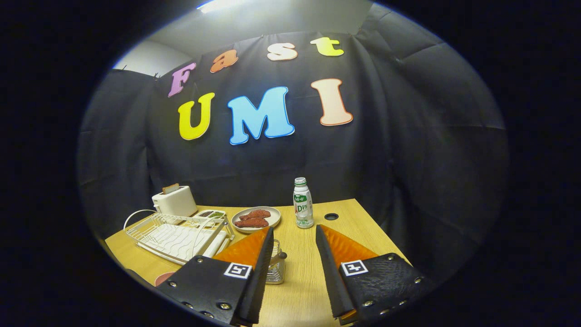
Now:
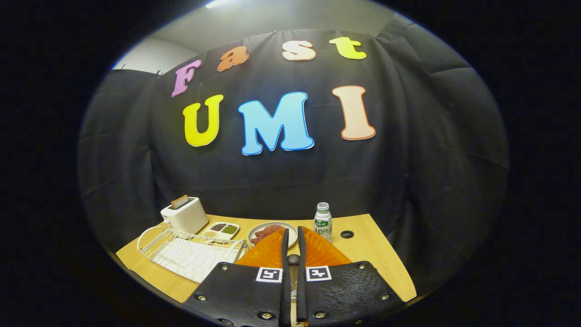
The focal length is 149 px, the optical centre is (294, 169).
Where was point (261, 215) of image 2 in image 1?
[248, 203]
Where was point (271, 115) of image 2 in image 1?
[256, 108]
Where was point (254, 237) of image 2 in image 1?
[238, 220]
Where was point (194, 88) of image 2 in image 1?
[189, 88]
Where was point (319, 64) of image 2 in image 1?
[300, 62]
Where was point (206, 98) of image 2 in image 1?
[200, 96]
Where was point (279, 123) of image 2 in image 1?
[263, 114]
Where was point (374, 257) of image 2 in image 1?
[360, 237]
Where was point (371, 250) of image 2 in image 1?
[357, 230]
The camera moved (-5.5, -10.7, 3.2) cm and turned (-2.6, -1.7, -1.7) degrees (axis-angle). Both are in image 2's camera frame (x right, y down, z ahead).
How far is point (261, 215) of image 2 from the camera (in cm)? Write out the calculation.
Match in image 1: (248, 203)
Lens distortion: too large to triangulate
Depth by eye ≈ 72.5 cm
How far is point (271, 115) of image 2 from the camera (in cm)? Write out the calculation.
Match in image 1: (256, 108)
Lens distortion: too large to triangulate
Depth by eye ≈ 62.6 cm
